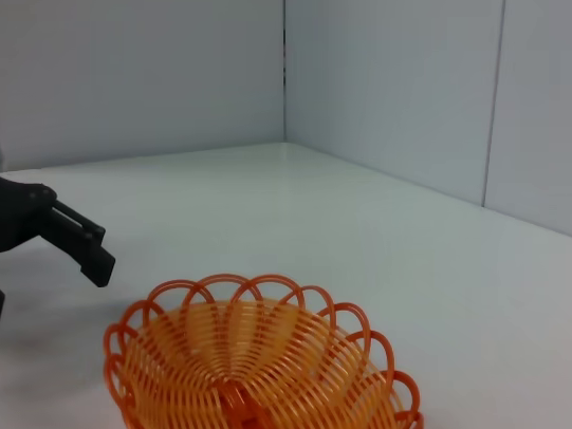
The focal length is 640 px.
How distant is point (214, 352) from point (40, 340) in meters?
0.12

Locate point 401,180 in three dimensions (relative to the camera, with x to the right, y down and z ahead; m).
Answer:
(0.137, -0.041, 0.761)

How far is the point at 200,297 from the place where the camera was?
0.40m

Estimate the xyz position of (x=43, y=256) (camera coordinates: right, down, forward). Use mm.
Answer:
(-200, 34, 533)

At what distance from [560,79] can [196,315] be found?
0.38 metres

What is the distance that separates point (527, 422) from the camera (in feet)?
1.05

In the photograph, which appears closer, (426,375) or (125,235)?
(426,375)

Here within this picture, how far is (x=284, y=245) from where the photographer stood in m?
0.55

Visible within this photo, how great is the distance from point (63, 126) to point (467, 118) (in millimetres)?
505

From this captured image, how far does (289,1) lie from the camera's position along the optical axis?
2.973 ft

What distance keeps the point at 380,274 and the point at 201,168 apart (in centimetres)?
38.9

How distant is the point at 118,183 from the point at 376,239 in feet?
1.11

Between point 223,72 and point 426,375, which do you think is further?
point 223,72

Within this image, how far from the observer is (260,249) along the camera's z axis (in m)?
0.54

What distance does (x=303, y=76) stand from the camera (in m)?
0.91

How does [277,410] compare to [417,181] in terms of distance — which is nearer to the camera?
[277,410]

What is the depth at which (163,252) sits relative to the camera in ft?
1.77

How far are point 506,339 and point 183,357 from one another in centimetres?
19.8

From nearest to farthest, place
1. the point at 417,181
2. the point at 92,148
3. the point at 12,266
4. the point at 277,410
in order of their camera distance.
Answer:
the point at 277,410, the point at 12,266, the point at 417,181, the point at 92,148

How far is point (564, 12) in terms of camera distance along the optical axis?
1.762 feet

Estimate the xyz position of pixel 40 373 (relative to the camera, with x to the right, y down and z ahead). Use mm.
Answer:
(-137, 89, 362)

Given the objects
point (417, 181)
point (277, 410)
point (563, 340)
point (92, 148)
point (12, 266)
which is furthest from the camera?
point (92, 148)

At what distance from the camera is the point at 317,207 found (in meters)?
0.66
